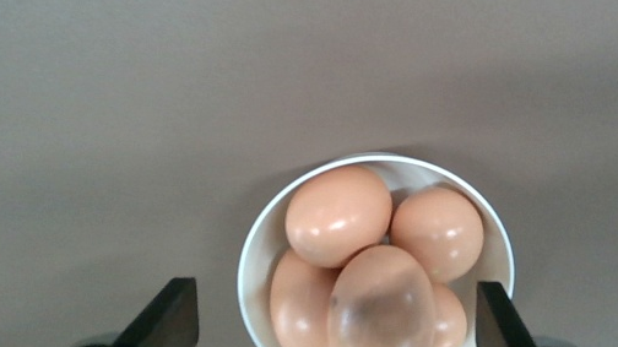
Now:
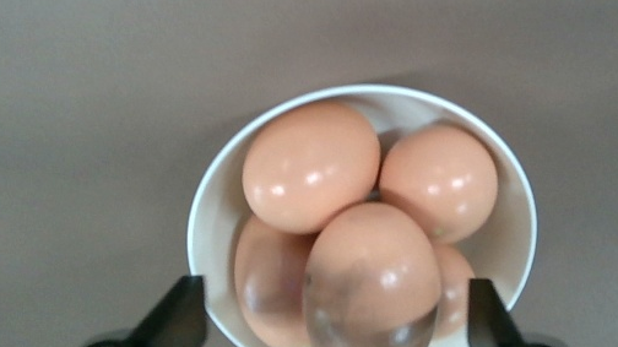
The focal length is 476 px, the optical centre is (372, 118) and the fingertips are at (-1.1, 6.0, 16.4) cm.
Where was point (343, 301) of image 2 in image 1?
[360, 318]
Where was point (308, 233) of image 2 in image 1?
[334, 267]
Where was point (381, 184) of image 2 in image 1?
[392, 231]
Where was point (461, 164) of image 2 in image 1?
[455, 219]
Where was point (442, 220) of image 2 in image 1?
[438, 262]
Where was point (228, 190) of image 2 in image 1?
[269, 232]
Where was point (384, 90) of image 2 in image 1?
[396, 159]
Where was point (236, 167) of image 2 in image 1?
[279, 213]
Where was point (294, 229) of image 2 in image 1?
[324, 264]
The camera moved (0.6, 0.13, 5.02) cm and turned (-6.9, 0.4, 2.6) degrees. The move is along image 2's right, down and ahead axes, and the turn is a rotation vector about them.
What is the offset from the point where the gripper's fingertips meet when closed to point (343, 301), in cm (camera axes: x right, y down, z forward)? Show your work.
In image 1: (360, 318)
Lens distortion: small
Without the rotation = (360, 318) rotated by (6.9, -0.4, -2.6) degrees = (365, 254)
Shift in y = 254 - 301 = -47 px
Pixels from centre = 254 - 118 = 136 px
Depth = (focal length × move down - pixels from centre × move ahead) / shift = (476 × 0.13 - 136 × 5.02) / (-47) = (61.88 - 682.72) / (-47) = -620.84 / (-47) = 13.2 cm
Right of the camera = (x - centre x) × depth / focal length = (343 - 372) × 13.2 / 476 = -0.8 cm
Down from the camera = (y - centre y) × depth / focal length = (301 - 118) × 13.2 / 476 = 5.1 cm
Offset = (right, down, depth) - fingertips = (-0.8, 5.1, 13.2) - (-1.1, 6.0, 16.4) = (0.3, -0.9, -3.2) cm
Would the fingertips close on that exact spot? maybe
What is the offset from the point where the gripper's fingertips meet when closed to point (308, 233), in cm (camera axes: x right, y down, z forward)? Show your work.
In image 1: (334, 267)
Lens distortion: small
Without the rotation = (334, 267) rotated by (6.9, -0.4, -2.6) degrees = (337, 208)
Shift in x = 337 - 308 = 29 px
Pixels from centre = 337 - 372 = -35 px
Depth = (focal length × move right - pixels from centre × move ahead) / shift = (476 × 0.6 - (-35) × 5.02) / 29 = (285.6 - (-175.7)) / 29 = 461.3 / 29 = 15.9 cm
Right of the camera = (x - centre x) × depth / focal length = (308 - 372) × 15.9 / 476 = -2.1 cm
Down from the camera = (y - centre y) × depth / focal length = (233 - 118) × 15.9 / 476 = 3.8 cm
Offset = (right, down, depth) - fingertips = (-2.1, 3.8, 15.9) - (-1.1, 6.0, 16.4) = (-1.0, -2.2, -0.5) cm
Would the fingertips close on that exact spot? no
